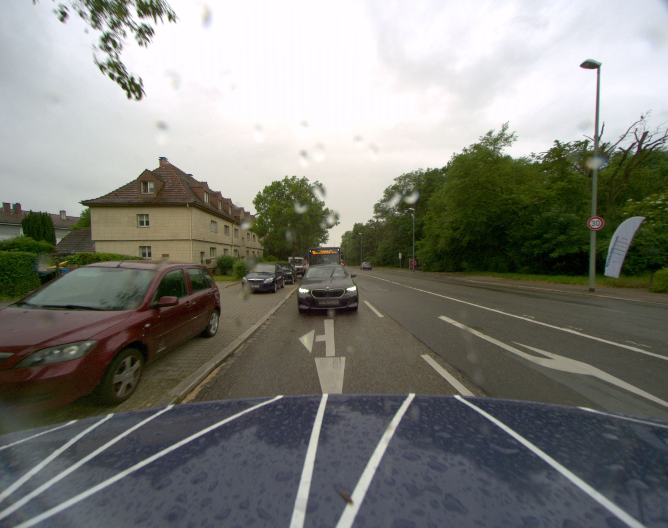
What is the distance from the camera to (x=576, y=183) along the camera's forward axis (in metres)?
20.3

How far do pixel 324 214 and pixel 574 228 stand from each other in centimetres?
1893

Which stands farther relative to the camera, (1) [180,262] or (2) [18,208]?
(2) [18,208]

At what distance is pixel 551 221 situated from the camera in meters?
19.2

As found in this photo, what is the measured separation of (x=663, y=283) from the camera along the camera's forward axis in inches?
449

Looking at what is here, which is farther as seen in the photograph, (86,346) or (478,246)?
(478,246)

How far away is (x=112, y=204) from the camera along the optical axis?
19858 millimetres

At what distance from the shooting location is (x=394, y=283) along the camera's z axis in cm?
1842

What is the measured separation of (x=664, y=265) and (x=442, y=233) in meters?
18.6

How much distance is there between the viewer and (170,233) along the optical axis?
20.7 meters

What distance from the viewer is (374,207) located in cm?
6463

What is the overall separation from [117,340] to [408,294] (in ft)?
37.3

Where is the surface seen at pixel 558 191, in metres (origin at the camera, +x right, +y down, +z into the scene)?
(17.60, -5.67, 20.72)

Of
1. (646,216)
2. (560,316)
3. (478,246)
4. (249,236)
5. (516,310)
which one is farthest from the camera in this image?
(249,236)

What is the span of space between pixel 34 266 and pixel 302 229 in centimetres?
1501

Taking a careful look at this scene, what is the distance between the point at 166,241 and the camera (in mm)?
20817

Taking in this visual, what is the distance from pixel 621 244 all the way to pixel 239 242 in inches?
1317

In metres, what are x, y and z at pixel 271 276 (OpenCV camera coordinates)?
(-3.09, 0.64, 12.56)

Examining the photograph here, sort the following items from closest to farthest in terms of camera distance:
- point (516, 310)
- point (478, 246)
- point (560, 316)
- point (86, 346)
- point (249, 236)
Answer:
1. point (86, 346)
2. point (560, 316)
3. point (516, 310)
4. point (478, 246)
5. point (249, 236)

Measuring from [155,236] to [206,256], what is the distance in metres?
4.37

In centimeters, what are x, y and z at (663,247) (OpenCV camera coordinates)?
(1749, -90, 1420)

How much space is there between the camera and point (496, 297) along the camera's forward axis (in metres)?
11.1

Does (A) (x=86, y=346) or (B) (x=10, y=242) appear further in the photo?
(B) (x=10, y=242)
